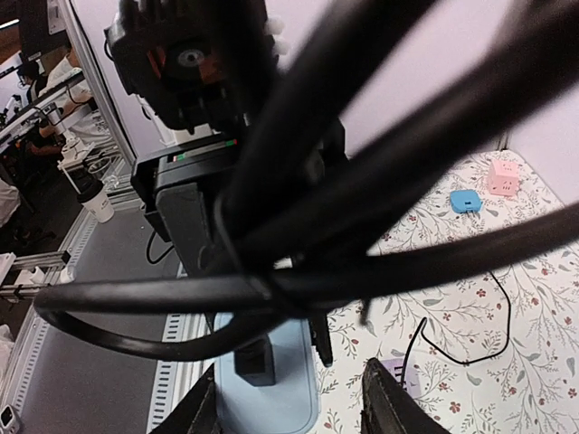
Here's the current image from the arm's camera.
Q1. what depth is the spot at pixel 33,270 at
A rough figure will do. Answer in a sentence.
A1. The camera is 67 centimetres from the spot at pixel 33,270.

Q2. i need the depth for the spot at pixel 59,396
A rough figure will do. Tell me briefly.
A2. 40 centimetres or so.

Q3. The spot at pixel 390,335 is how far from the camera? A rough figure will do. Answer in a sentence.
A3. It's 42 centimetres away.

